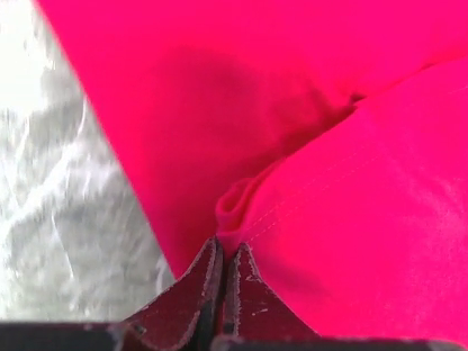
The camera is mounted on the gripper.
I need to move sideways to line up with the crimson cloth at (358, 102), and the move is 2.1 inches to the right.
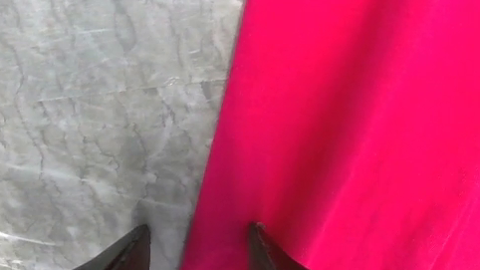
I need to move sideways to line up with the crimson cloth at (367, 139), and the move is 2.3 inches to the right.
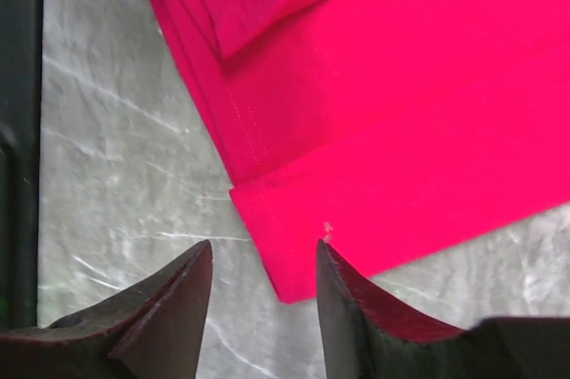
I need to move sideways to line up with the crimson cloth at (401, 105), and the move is 2.7 inches to the right.
